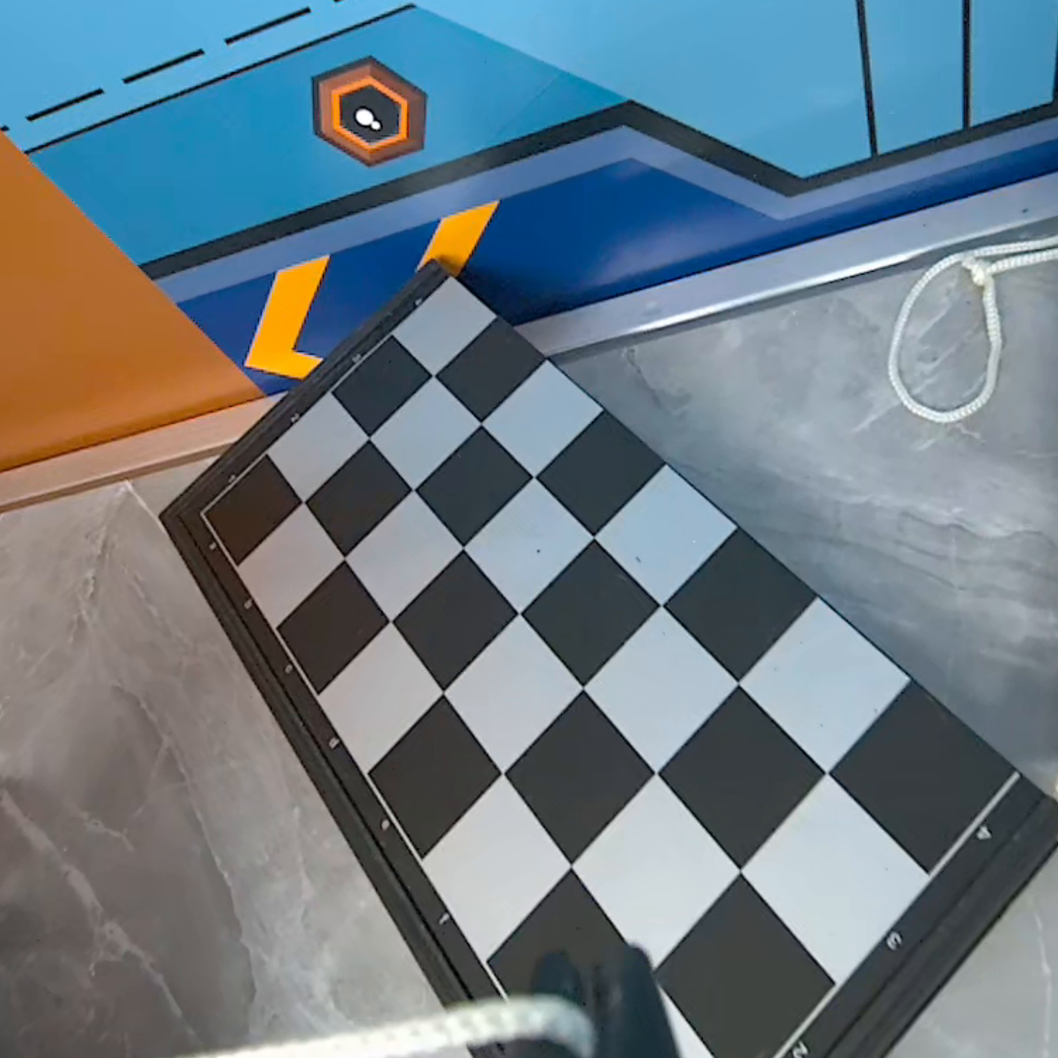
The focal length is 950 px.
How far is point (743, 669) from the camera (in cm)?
29.3
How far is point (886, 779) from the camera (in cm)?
26.6
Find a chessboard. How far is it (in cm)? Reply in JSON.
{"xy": [610, 741], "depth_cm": 29.6}
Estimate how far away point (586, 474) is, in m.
0.345
